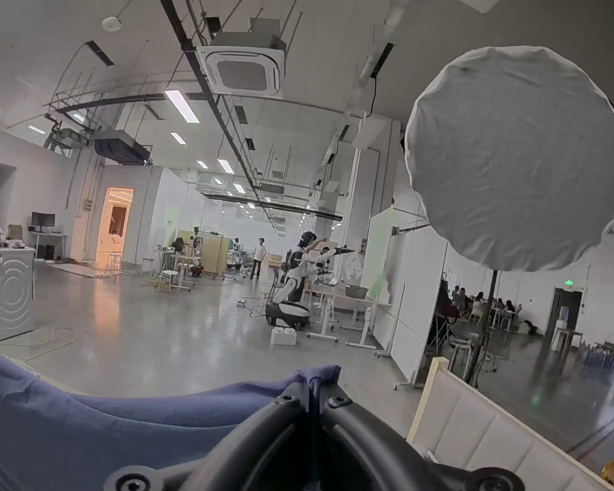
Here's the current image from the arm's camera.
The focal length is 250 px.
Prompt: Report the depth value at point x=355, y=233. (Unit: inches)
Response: About 229.3 inches.

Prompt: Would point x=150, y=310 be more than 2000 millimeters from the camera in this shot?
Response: yep

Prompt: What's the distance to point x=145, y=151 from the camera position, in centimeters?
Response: About 599.1 centimeters.

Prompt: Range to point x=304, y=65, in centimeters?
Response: 435.7 centimeters.

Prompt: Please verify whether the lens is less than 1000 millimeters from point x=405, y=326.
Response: nope

